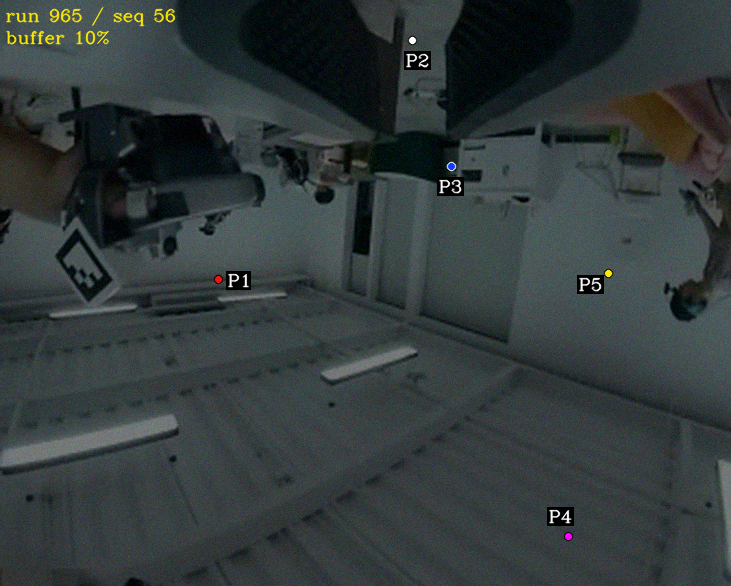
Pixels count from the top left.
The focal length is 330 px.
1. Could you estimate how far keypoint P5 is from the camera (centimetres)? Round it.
291 cm
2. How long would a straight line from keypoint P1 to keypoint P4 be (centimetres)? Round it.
641 cm
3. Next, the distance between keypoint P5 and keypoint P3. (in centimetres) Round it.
248 cm
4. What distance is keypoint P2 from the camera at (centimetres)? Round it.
183 cm
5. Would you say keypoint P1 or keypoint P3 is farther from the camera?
Keypoint P1
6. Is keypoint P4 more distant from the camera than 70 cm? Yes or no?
Yes
